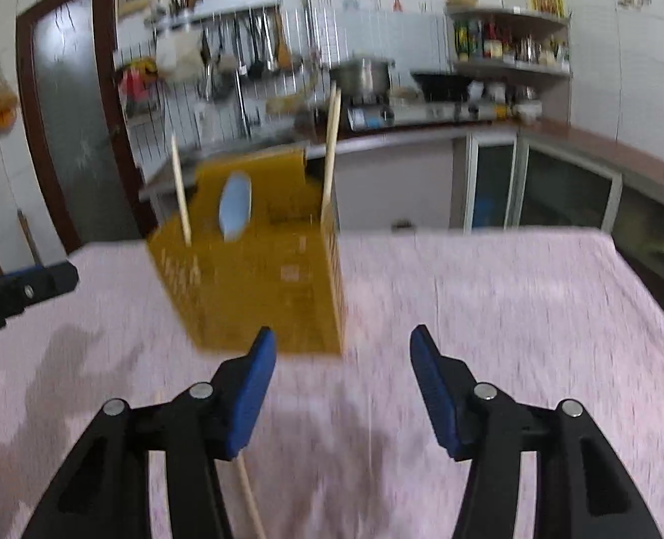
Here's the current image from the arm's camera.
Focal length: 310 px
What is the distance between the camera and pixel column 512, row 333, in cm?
Maybe 25 cm.
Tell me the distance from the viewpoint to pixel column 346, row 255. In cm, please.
About 40 cm.
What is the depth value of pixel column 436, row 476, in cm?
That's 17 cm.
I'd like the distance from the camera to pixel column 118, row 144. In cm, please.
Approximately 115 cm.
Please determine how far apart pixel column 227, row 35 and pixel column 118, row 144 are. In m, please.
About 0.72 m, straight-line.
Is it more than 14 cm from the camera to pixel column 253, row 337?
yes
